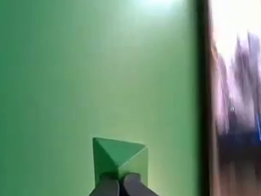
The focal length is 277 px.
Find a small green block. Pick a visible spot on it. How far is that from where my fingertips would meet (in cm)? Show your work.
Where the fingertips would meet: at (121, 185), depth ~ 10.9 cm
Small green block: at (119, 157), depth ~ 10.5 cm
Forward = object depth - fingertip depth = 10.5 - 10.9 = -0.4 cm
Right of the fingertips ~ -0.1 cm
Down from the fingertips ~ -1.1 cm
Total distance = sqrt(forward**2 + right**2 + down**2) = sqrt((-0.4)**2 + (-0.1)**2 + (-1.1)**2) = 1.2 cm
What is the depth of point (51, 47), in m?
0.24
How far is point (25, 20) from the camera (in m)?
0.22
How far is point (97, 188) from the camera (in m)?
0.09
